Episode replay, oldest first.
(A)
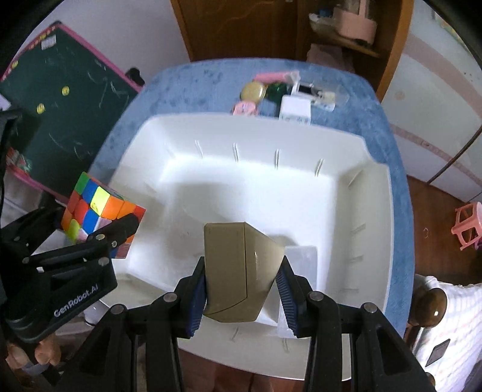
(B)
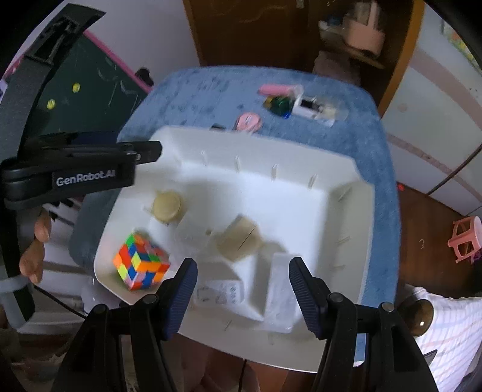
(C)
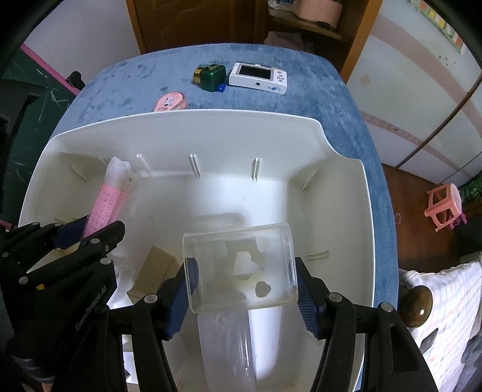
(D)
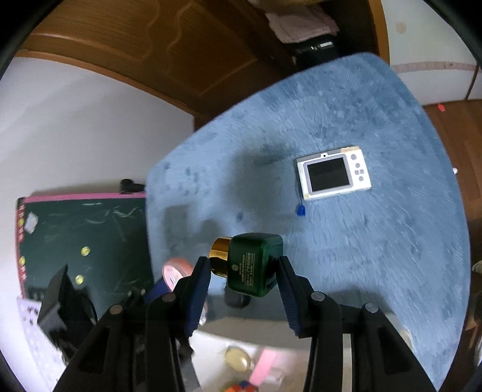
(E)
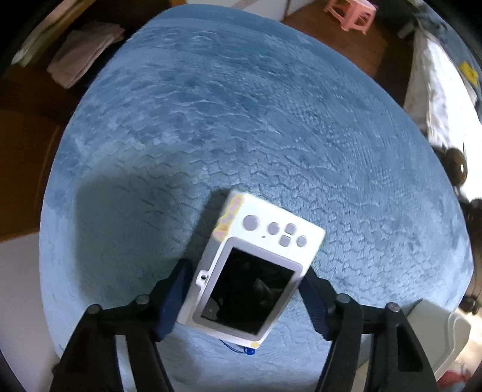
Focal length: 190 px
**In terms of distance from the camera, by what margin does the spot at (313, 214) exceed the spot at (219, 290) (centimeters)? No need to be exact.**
3 centimeters.

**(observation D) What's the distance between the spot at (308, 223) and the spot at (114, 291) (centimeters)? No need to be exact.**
63 centimeters.

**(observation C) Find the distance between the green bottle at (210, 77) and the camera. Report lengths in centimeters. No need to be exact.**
21 centimeters.

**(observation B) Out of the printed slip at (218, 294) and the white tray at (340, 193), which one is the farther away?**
The white tray.

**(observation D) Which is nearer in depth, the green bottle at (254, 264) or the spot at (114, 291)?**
The green bottle at (254, 264).

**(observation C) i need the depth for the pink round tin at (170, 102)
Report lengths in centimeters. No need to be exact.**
21 centimeters.

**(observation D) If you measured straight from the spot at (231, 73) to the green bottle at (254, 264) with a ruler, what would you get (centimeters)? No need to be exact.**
133 centimeters.

